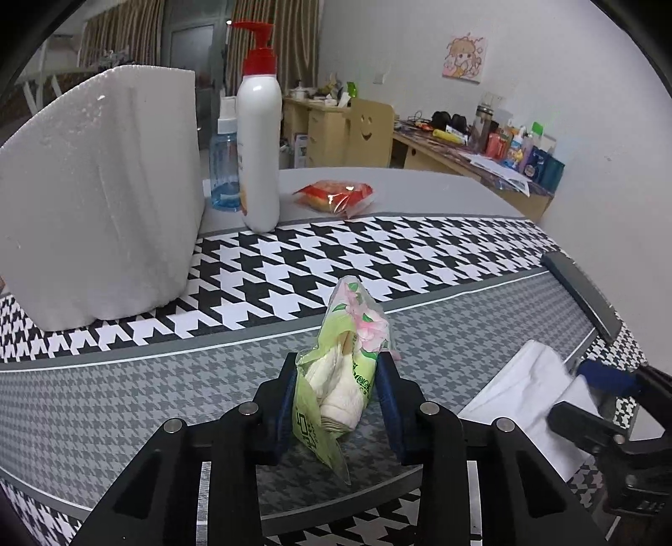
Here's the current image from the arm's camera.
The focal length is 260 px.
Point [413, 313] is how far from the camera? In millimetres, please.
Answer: About 185 mm
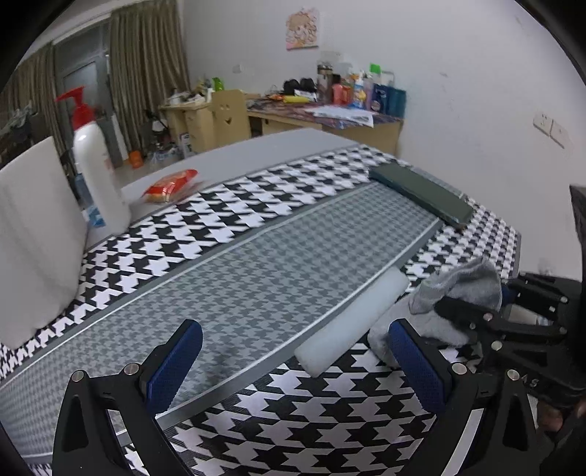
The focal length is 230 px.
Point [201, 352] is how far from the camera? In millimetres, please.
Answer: About 134 mm
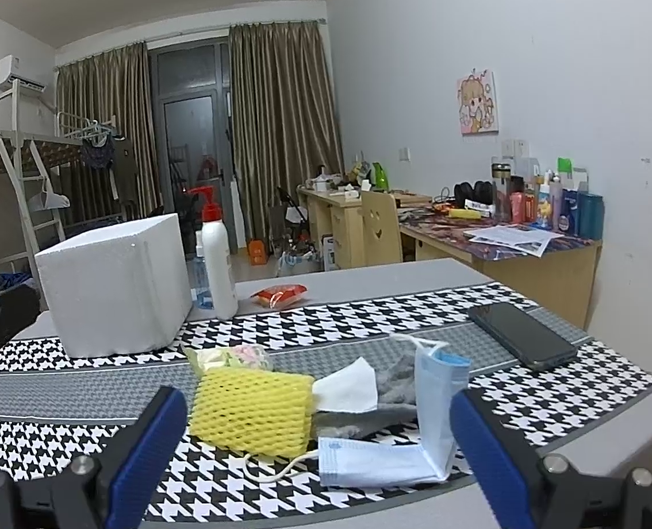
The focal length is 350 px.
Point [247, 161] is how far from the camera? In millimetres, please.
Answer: About 3739 mm
